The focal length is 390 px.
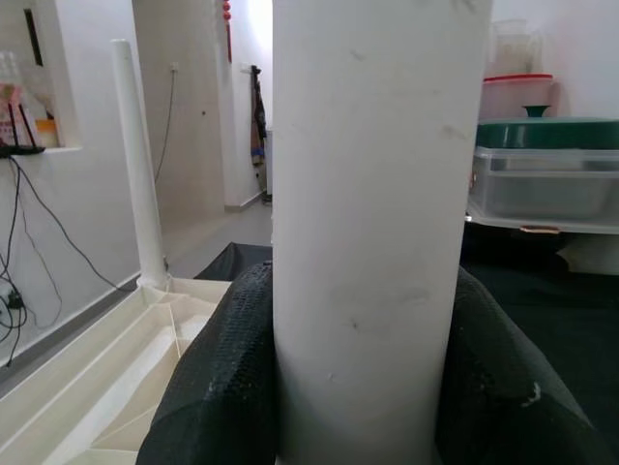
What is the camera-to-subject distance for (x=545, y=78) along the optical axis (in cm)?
102.1

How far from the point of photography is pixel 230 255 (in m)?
0.834

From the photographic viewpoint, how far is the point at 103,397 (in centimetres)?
40.2

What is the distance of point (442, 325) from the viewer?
6.3cm

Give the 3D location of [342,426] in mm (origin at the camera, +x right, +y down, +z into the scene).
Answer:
(5, 33, 65)

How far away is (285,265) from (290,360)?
0.62 inches

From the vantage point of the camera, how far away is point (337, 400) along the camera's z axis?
0.207 ft

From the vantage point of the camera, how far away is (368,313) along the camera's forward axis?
2.29 inches

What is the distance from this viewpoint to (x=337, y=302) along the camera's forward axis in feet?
0.193

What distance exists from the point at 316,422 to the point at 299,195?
38 millimetres

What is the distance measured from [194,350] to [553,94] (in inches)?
50.17

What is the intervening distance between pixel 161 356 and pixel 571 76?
1125 millimetres

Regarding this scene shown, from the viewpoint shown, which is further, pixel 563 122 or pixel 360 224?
pixel 563 122

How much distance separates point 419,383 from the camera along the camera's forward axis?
6.3 centimetres

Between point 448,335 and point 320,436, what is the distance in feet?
0.091

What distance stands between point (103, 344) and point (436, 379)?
1.735 ft

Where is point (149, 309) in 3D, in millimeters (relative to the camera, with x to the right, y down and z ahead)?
(-236, 114, 556)

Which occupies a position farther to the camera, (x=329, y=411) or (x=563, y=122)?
(x=563, y=122)

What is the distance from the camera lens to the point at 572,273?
795mm

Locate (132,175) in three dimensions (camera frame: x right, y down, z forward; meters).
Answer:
(-0.265, -0.078, 0.567)
